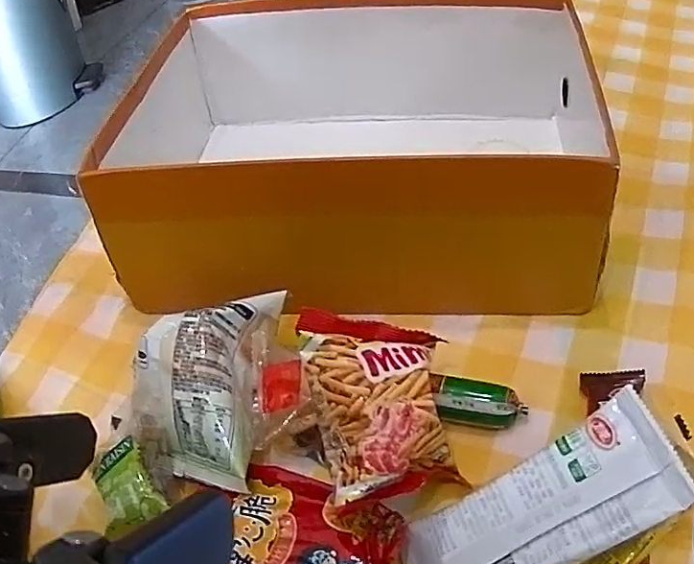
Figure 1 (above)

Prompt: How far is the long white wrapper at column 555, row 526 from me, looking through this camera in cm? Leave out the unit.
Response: 28.2

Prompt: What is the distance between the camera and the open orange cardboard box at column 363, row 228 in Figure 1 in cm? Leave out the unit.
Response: 38.6

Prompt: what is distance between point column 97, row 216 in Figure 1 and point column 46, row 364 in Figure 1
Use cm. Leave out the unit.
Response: 11.3

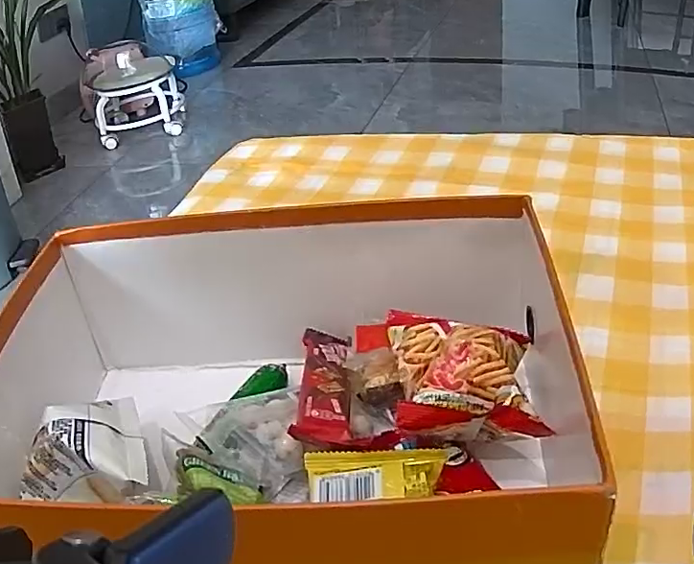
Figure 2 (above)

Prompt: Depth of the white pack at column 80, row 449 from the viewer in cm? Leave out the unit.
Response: 32.5

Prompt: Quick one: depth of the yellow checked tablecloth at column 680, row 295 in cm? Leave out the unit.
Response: 48.1

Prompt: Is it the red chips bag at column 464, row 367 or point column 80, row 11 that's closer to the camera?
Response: red chips bag at column 464, row 367

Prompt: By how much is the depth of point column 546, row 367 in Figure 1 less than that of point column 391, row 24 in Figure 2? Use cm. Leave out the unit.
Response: 237.3

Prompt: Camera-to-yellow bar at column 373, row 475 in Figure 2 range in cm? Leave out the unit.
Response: 32.7

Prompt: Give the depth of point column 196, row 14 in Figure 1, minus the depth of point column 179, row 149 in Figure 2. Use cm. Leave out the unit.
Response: -137.4

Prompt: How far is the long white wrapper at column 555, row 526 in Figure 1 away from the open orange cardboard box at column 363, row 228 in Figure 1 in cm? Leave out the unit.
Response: 18.4

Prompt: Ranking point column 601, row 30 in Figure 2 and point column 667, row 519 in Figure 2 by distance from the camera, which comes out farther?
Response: point column 601, row 30 in Figure 2

